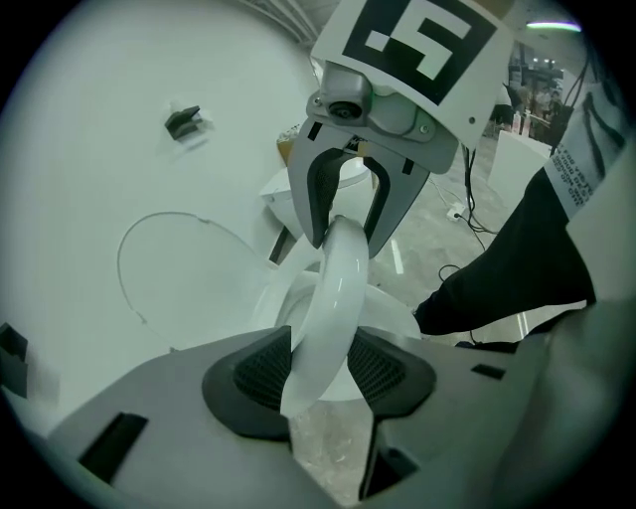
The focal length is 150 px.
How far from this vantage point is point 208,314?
355mm

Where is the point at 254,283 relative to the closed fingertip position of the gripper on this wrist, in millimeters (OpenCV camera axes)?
(-229, 49, 387)

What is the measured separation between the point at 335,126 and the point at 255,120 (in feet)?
4.59

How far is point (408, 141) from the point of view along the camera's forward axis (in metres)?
0.07

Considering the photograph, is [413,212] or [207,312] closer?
[207,312]

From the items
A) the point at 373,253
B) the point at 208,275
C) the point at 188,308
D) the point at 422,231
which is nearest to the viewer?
the point at 373,253

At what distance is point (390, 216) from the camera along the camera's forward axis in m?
0.10

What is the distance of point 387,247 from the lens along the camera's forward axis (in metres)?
0.95

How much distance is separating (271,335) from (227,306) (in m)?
0.43

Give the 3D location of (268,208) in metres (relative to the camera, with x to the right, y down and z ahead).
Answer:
(-0.389, -0.364, 1.123)

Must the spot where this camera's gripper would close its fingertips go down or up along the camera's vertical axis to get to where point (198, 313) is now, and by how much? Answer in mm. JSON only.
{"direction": "down", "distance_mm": 110}

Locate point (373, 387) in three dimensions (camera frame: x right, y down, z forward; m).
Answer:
(0.031, 0.076, 0.066)

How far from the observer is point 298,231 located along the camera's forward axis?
1.09 metres

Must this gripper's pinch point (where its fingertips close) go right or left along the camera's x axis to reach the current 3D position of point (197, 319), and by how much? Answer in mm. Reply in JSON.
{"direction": "left", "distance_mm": 339}

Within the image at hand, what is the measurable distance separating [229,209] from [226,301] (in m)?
0.60

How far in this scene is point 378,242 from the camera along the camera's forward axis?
11.7 cm

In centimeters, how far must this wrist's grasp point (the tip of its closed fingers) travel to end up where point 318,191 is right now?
11.3

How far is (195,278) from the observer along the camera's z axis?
345mm

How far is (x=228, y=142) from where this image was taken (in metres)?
0.72

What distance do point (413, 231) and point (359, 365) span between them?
1121 millimetres

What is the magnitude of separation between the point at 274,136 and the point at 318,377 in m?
1.67

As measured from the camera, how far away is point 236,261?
0.45 metres

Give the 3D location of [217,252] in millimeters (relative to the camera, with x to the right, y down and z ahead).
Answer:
(-304, -7, 403)

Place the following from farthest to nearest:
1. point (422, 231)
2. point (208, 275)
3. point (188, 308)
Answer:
point (422, 231) > point (208, 275) > point (188, 308)

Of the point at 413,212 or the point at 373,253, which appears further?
the point at 413,212

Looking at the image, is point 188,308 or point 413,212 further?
point 413,212
